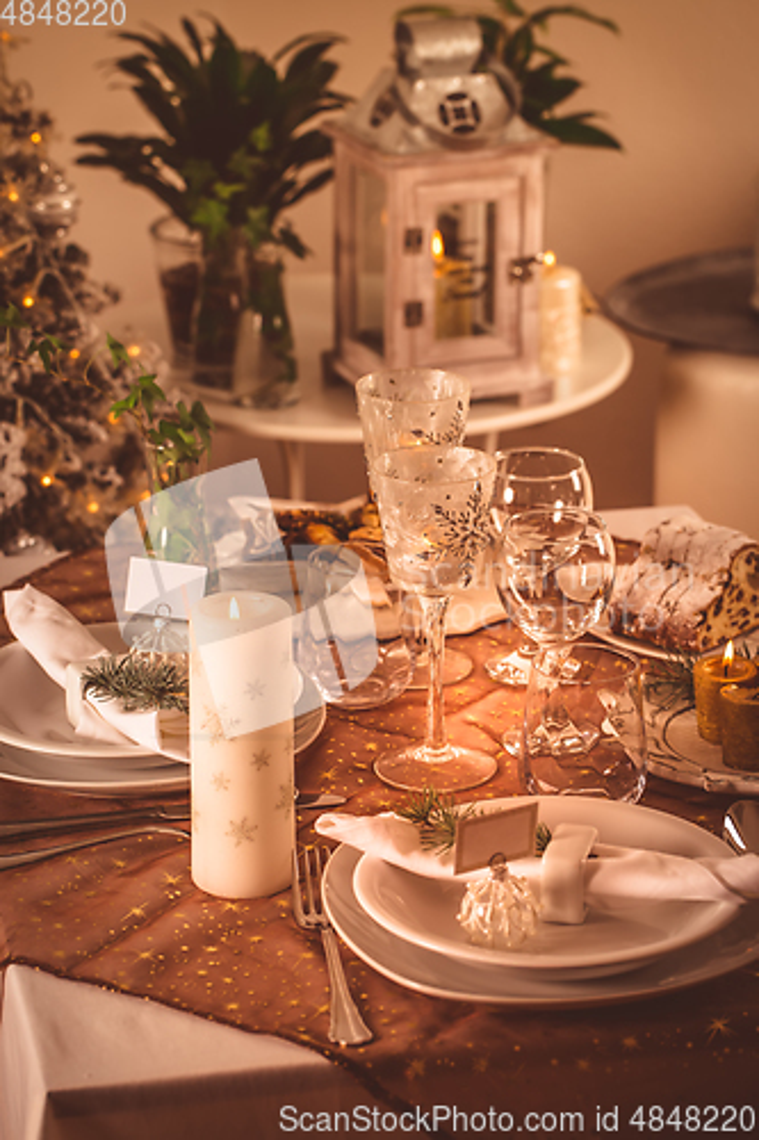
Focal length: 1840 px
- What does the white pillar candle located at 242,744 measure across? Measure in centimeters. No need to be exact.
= 6
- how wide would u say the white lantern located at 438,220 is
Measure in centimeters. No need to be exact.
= 26
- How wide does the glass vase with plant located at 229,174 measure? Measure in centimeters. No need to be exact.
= 32
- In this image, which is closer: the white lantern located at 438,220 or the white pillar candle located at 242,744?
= white pillar candle
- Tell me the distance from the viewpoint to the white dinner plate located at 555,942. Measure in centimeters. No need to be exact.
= 106
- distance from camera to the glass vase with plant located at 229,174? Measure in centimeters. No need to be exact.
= 234
